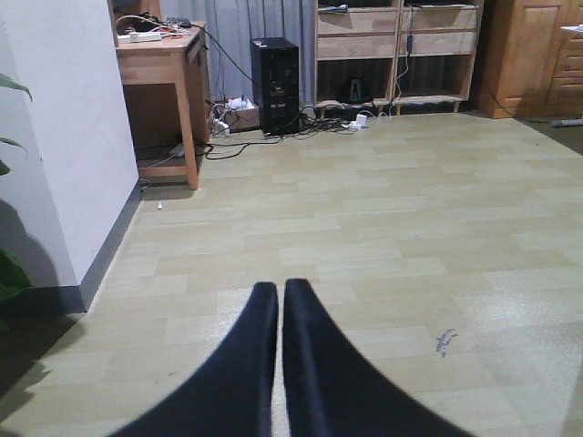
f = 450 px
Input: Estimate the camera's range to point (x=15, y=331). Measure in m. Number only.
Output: 1.44
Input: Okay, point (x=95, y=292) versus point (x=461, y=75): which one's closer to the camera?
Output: point (x=95, y=292)
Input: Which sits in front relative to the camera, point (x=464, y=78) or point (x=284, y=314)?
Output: point (x=284, y=314)
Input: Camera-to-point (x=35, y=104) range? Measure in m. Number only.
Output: 1.24
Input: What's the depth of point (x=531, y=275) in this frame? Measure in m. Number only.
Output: 1.63
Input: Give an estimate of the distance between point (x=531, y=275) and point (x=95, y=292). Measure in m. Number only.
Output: 1.55
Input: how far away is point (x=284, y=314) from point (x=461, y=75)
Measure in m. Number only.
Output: 3.78
